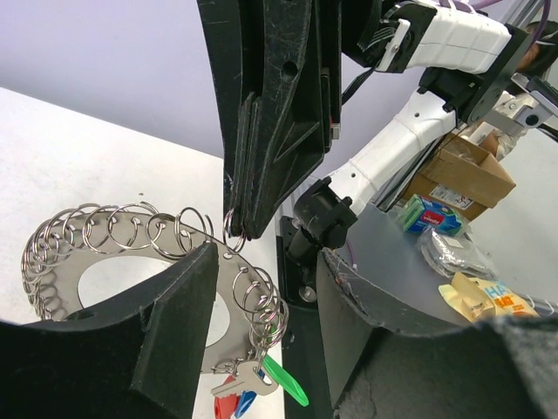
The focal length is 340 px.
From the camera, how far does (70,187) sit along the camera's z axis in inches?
20.30

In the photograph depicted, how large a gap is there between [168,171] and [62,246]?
511mm

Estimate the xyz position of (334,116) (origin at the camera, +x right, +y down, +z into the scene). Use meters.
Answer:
(0.034, -0.057, 0.203)

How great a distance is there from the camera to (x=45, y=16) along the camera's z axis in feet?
1.98

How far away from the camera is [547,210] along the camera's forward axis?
1.58 metres

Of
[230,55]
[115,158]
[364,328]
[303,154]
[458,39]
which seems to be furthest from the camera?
[115,158]

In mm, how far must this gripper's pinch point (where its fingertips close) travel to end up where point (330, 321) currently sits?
50

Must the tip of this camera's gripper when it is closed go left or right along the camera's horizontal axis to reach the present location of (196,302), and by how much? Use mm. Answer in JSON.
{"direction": "left", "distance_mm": 22}

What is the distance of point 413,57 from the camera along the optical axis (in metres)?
0.34

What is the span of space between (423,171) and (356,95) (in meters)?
0.33

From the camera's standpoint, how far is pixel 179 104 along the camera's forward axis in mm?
715

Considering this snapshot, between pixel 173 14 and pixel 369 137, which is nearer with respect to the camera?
pixel 173 14

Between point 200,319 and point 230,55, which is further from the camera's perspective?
point 230,55

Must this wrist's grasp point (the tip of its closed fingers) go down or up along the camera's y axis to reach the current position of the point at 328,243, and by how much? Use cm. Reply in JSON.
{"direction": "down", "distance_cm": 2.8}

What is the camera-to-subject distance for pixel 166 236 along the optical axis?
145 mm

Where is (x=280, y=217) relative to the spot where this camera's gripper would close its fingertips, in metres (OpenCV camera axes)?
(0.011, -0.009, 0.511)

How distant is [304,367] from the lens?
446 mm

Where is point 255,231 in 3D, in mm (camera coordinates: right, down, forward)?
(-10, 8, 160)

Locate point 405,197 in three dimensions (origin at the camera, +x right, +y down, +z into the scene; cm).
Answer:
(36.0, -4.4, 95.8)

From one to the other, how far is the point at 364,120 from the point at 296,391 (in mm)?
672

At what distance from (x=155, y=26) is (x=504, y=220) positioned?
70.85 inches

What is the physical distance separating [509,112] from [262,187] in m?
0.80

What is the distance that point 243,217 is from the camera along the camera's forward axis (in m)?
0.16

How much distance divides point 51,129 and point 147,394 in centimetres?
66.4

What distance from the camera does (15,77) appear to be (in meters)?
0.66

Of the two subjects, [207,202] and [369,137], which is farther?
[369,137]

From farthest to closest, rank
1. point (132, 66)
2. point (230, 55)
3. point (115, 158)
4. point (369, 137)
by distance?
point (369, 137)
point (132, 66)
point (115, 158)
point (230, 55)
